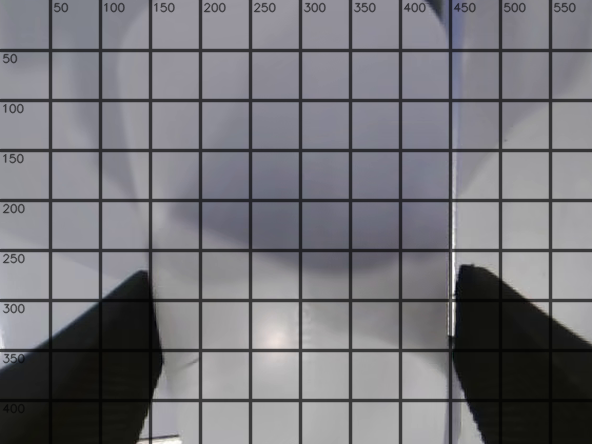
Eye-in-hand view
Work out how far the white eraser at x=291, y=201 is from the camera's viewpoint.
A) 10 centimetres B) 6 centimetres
A
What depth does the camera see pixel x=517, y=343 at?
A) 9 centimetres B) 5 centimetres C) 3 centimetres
A
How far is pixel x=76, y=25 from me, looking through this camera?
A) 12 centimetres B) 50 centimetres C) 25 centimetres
A
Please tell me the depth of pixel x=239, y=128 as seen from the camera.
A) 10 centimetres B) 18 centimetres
A
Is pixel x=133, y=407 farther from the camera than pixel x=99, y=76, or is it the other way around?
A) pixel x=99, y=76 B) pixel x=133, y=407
A
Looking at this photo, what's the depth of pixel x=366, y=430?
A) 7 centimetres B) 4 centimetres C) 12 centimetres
C
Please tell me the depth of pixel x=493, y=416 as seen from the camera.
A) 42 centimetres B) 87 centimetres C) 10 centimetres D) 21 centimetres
C
